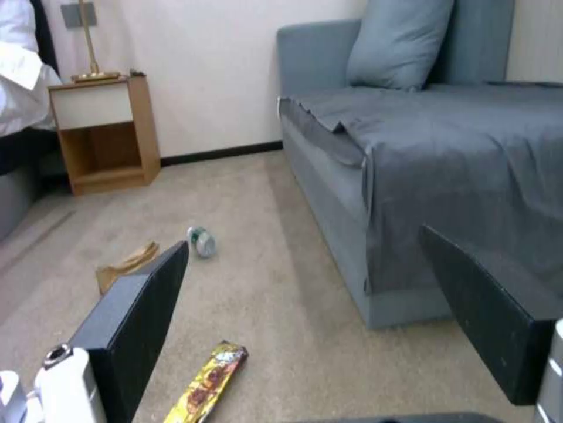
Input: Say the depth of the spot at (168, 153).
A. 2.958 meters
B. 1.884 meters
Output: B
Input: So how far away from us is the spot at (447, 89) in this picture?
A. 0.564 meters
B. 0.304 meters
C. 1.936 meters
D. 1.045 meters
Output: D
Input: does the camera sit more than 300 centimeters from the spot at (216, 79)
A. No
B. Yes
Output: A
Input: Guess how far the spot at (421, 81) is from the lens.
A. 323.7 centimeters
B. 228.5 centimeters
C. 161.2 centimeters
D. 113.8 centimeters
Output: D
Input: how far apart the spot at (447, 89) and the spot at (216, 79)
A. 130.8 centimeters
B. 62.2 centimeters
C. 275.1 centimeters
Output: A
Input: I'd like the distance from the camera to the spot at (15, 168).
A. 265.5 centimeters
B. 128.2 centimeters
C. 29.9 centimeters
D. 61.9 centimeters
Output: B
